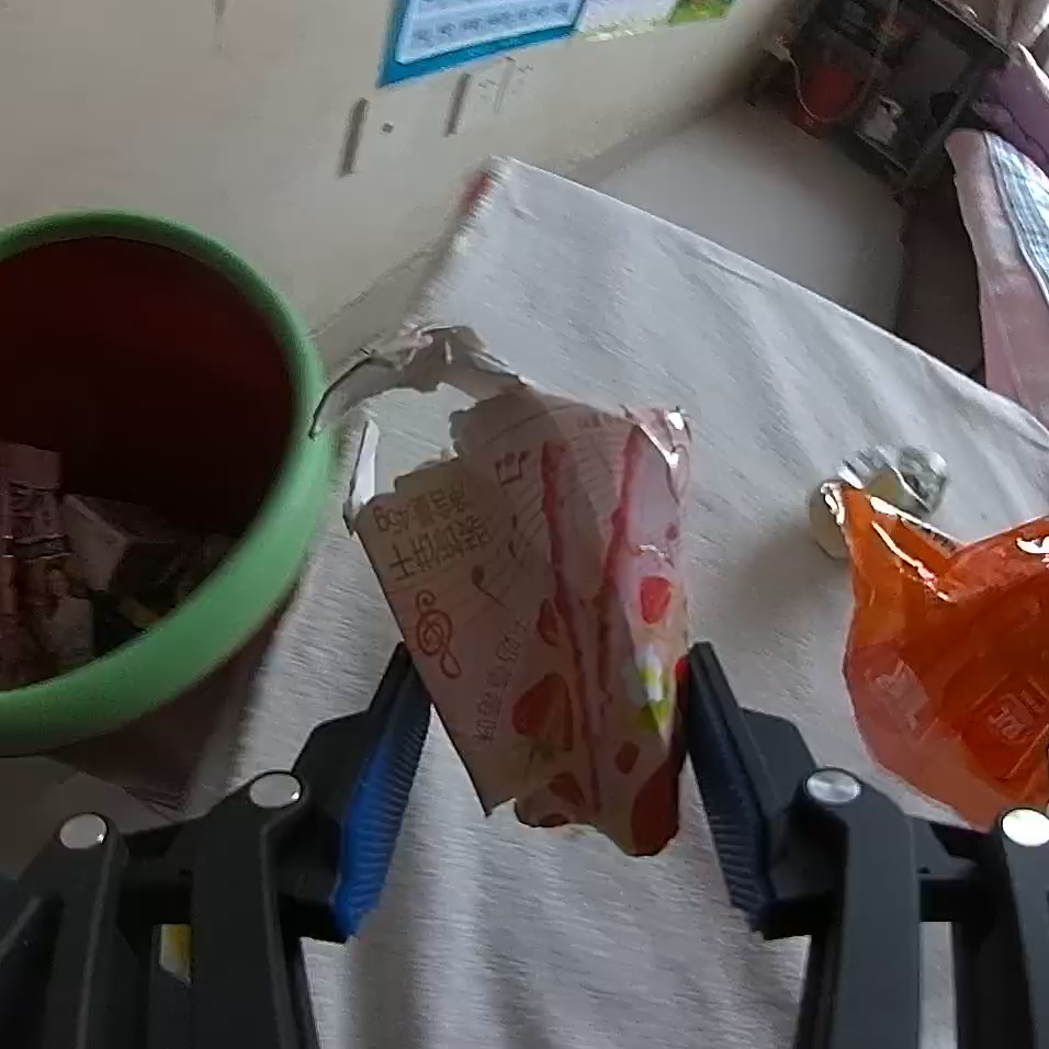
Q: Find which of the torn pink wrapper at (552, 605) and the green-rimmed bin at (64, 506) lies farther from the camera.
A: green-rimmed bin
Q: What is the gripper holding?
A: It is holding a torn pink package between its two fingers.
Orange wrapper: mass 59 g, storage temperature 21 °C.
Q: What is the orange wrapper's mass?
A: 59 g
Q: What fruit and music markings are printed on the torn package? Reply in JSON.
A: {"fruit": "strawberries", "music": ["treble clef", "notes"]}
Q: Can you estimate how wide the torn pink wrapper at (552, 605) actually is? (in inches)
A: 1.9
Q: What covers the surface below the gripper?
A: The surface is covered with a wrinkled, whitish cloth.
